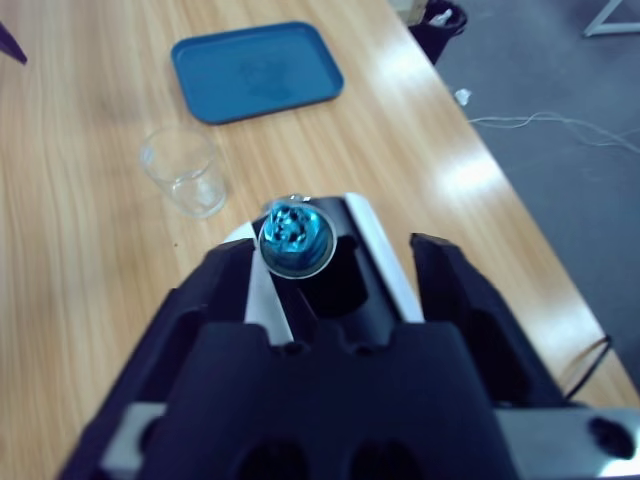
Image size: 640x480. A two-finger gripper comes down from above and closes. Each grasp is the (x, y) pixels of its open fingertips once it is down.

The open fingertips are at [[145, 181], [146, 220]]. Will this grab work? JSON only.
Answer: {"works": false, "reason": "misses"}

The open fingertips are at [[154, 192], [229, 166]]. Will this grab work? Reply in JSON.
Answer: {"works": true}

